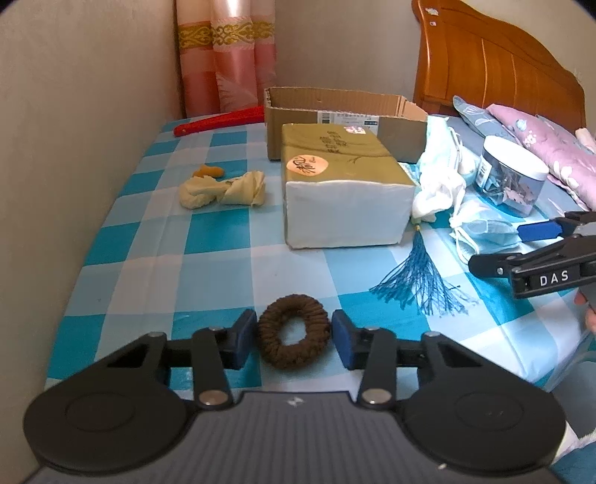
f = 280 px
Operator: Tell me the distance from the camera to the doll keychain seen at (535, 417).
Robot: no doll keychain in view
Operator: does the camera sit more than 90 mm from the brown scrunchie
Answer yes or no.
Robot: yes
